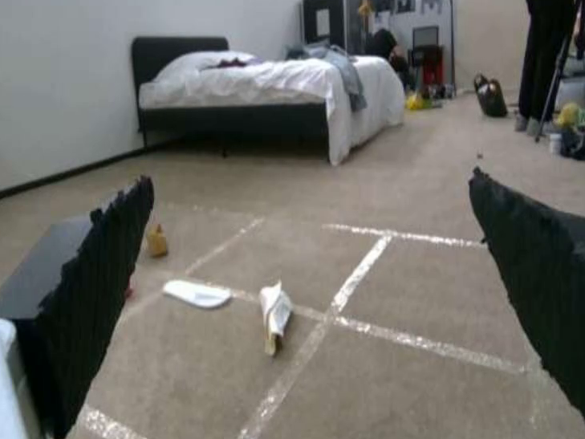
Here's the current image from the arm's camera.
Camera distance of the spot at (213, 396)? About 0.96 metres.
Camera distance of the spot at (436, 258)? About 1.48 metres.
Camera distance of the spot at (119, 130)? About 3.55 metres.
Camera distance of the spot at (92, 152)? About 3.33 metres.
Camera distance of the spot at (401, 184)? About 2.30 metres.
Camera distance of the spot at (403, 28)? About 6.02 metres.
